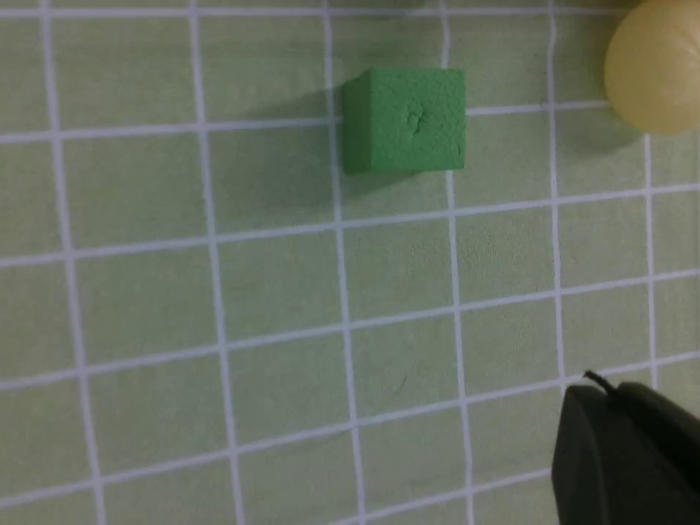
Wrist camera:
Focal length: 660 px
1. How far does the camera sit from the surface at (400, 329)? Tell me briefly.
I'd estimate 10.3in.
2. So how far away from us is the surface at (63, 497) in this picture? Tell me briefly.
About 9.0in.
3. i need the depth for the surface at (215, 316)
Tell me briefly.
Maybe 9.4in.
4. Find the real distance, not the image one, between the surface at (215, 316) and the surface at (400, 329). Tell me briefly.
That's roughly 2.9in.
5. How much more remote from the camera is the surface at (578, 327) than the surface at (214, 396)? Tell me briefly.
By about 1.7in.
6. Distance of the surface at (32, 61) from the lens? Tell me briefly.
Maybe 8.6in.
7. The surface at (83, 44) is how far from the camera? Tell me briefly.
8.7in.
8. I need the actual distance from the surface at (63, 497) to the surface at (83, 44), not the on-screen one. Tell me briefly.
roughly 6.1in
